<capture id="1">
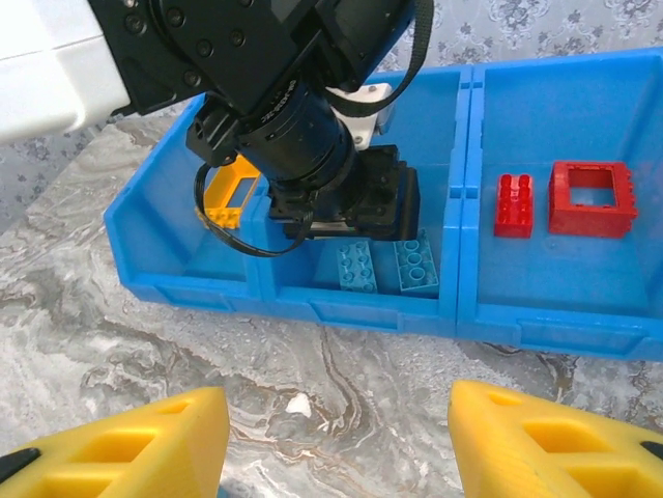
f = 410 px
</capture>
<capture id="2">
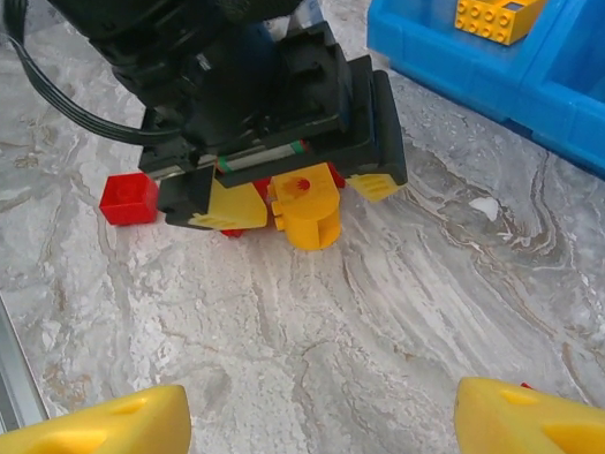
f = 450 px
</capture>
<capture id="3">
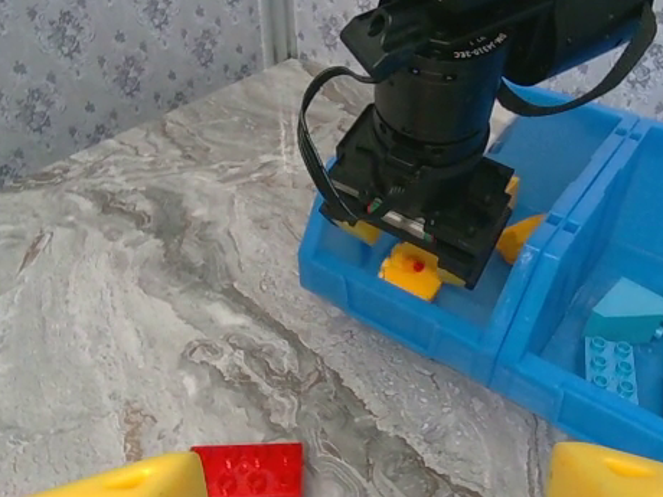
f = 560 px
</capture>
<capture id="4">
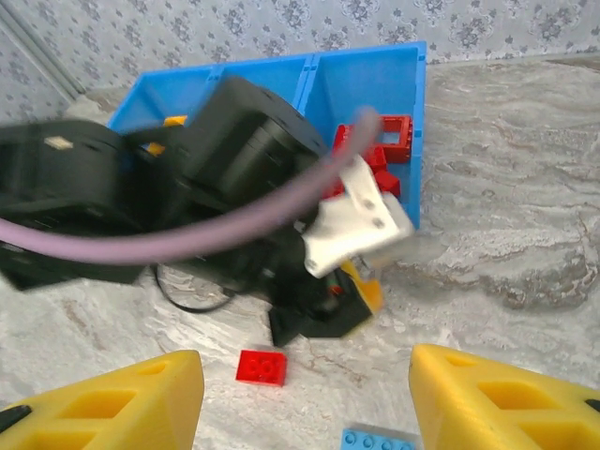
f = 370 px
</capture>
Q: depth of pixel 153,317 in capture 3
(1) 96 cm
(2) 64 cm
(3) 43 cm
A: 3
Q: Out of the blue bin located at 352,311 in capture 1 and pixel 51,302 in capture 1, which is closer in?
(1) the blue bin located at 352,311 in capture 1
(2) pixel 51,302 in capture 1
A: 1
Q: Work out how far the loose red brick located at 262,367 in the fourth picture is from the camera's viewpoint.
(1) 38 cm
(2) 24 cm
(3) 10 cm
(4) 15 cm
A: 1
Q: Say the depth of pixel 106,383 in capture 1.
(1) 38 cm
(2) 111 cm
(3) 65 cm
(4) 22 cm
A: 1
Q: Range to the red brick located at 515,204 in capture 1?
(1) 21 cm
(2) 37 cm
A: 2
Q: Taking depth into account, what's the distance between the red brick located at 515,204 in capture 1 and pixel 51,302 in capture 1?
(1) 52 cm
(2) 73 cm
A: 1
